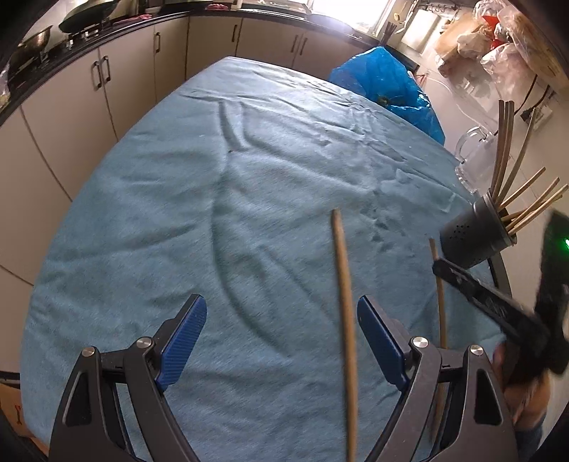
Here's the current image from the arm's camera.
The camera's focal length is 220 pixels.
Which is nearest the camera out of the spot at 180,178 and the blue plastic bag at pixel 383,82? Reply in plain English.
The spot at 180,178 is closer.
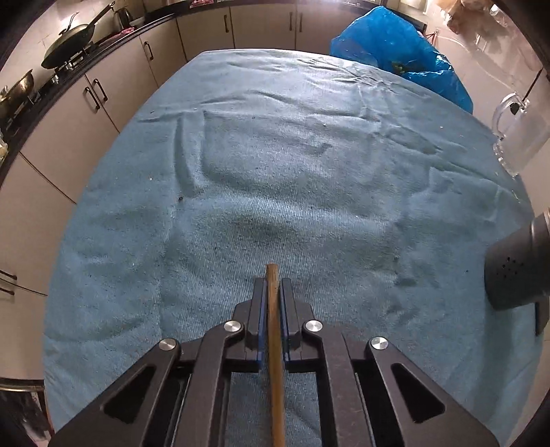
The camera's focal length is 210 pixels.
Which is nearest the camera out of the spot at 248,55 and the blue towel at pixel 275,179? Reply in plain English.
The blue towel at pixel 275,179 is closer.
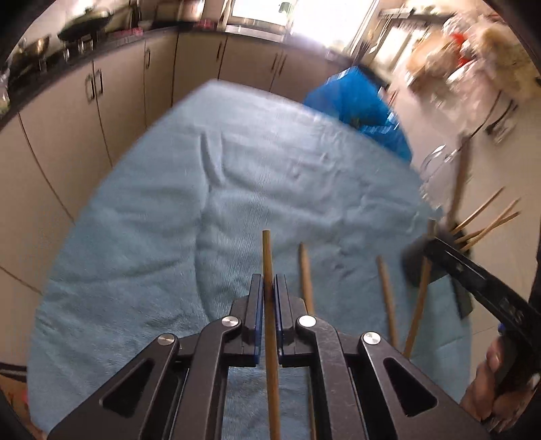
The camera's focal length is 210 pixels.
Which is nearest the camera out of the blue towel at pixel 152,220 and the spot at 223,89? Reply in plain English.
The blue towel at pixel 152,220 is closer.
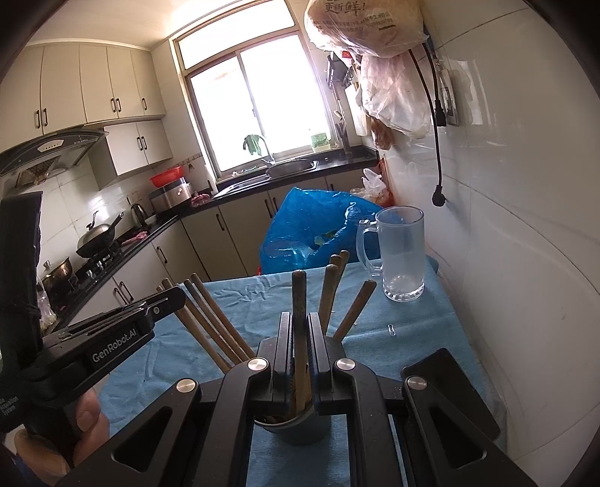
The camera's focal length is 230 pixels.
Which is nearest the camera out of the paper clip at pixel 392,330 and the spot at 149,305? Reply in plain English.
The spot at 149,305 is closer.
